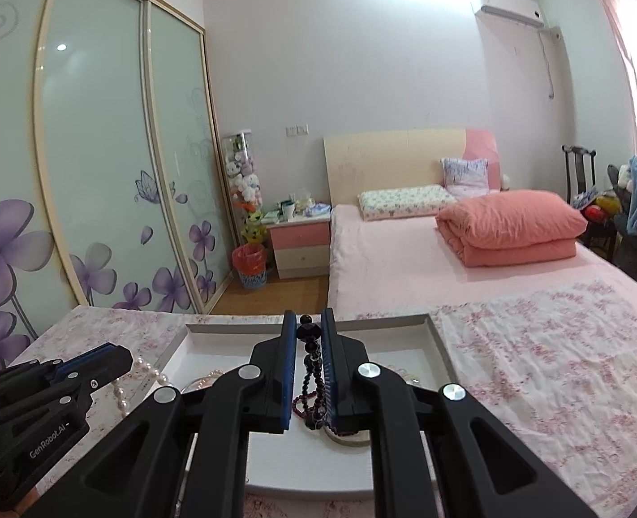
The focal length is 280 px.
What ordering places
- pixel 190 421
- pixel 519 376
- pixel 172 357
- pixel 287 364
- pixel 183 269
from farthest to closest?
pixel 183 269
pixel 172 357
pixel 519 376
pixel 287 364
pixel 190 421

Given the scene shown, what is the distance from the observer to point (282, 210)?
6.828ft

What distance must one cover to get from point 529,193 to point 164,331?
152.9cm

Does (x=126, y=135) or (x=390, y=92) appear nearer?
(x=126, y=135)

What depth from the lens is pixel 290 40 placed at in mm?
1740

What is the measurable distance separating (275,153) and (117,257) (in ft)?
4.964

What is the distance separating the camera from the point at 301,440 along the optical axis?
8.44 inches

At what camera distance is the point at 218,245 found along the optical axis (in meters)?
2.087

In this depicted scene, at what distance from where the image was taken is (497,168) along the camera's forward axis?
1893mm

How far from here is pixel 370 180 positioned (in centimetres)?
208.3

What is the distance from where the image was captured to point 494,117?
1.835 meters

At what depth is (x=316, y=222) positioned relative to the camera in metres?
1.954

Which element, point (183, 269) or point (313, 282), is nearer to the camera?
point (183, 269)

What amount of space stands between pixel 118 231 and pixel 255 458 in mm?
1277

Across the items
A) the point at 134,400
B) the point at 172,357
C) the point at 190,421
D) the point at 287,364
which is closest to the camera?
the point at 190,421

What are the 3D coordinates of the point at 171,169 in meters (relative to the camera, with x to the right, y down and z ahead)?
(-0.910, -0.553, 1.480)

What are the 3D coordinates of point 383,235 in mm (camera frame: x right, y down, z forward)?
(365, -130, 1517)

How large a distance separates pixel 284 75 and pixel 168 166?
121.1 centimetres

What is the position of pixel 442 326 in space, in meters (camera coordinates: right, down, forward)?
(0.167, 0.091, 0.338)

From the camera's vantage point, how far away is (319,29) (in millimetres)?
1690

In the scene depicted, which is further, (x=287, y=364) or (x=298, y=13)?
(x=298, y=13)

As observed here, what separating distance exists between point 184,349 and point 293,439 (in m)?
0.206

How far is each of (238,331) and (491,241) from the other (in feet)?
3.369
